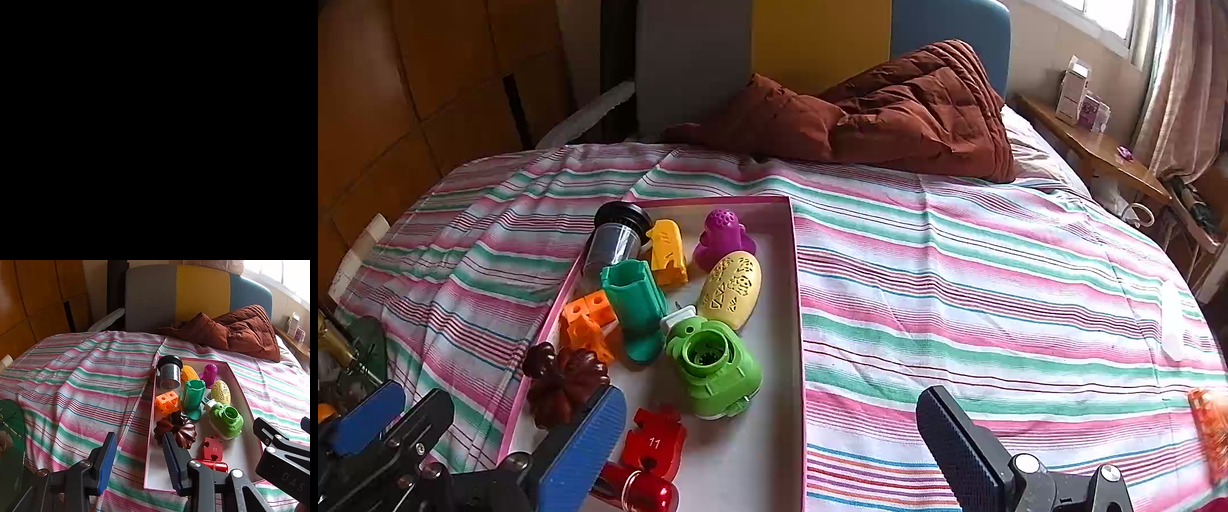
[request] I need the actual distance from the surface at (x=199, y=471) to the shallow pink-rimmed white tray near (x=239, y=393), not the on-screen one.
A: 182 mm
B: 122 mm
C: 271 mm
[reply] C
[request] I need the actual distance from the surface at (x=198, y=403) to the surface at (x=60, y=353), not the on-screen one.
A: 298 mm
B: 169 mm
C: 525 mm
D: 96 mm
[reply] C
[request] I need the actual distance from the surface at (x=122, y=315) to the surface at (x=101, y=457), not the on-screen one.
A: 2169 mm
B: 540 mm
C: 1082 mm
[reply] C
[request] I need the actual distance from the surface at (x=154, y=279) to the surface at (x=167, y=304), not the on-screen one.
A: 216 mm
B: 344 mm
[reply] A
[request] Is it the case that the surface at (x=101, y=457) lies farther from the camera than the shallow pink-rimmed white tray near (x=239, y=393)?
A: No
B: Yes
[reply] A
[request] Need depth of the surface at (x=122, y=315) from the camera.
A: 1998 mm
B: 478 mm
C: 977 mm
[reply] C
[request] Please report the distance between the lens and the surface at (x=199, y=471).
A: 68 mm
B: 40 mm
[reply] A
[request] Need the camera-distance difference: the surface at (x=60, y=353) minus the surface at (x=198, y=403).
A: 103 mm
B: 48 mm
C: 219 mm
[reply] C
